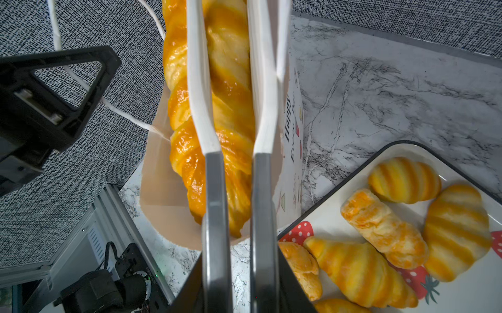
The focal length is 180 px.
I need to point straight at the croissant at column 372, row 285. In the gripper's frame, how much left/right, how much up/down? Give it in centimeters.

right by 17 / down by 17

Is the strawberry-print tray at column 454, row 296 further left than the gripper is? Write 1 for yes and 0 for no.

0

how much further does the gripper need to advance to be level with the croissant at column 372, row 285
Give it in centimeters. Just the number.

8

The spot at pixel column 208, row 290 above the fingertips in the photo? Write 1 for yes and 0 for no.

0

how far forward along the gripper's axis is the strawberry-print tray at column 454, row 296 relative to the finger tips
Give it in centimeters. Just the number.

8

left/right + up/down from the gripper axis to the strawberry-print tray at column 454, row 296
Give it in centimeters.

right by 29 / down by 19

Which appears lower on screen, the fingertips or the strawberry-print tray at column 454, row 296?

the strawberry-print tray at column 454, row 296

